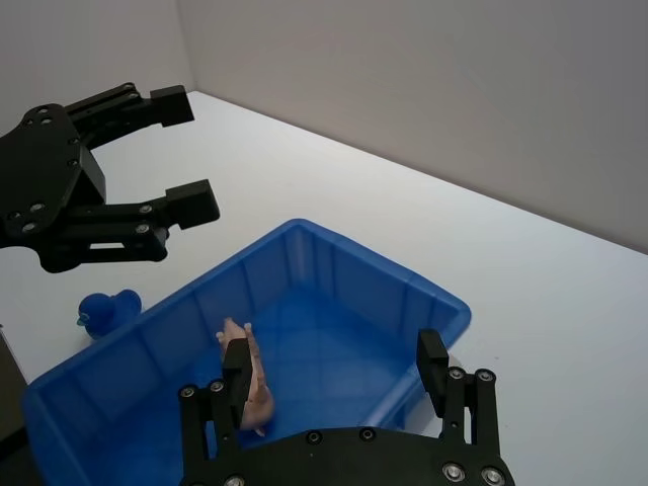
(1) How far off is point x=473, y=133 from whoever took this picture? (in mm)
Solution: 479mm
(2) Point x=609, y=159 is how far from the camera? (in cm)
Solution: 39.4cm
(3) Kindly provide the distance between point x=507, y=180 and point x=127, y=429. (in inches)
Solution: 18.3in
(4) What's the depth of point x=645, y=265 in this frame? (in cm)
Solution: 39.0cm
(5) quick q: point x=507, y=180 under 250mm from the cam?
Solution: no
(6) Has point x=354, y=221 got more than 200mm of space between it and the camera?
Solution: yes
